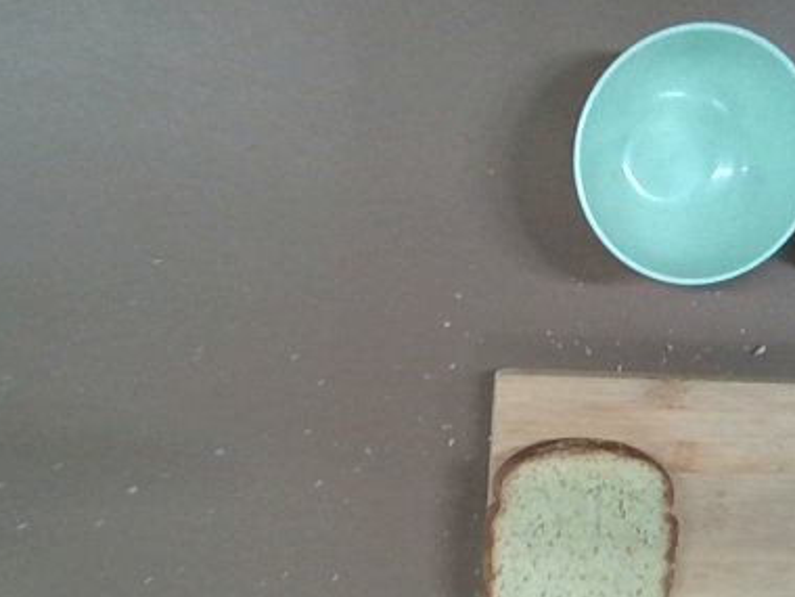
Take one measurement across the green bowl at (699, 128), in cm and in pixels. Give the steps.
True size ≈ 12.0 cm
Opposite edges: (697, 24), (697, 283)
Size in the image = 283 - 24 = 259 px
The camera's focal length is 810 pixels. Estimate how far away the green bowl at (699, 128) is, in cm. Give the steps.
Distance from the camera = focal length * true size / size in the image = 810 * 12.0 / 259 = 37.5 cm
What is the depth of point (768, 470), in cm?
46.7
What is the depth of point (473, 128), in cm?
42.2
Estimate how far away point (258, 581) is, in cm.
47.8
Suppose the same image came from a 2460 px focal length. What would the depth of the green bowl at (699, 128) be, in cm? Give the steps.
Distance from the camera = focal length * true size / size in the image = 2460 * 12.0 / 259 = 114.0 cm
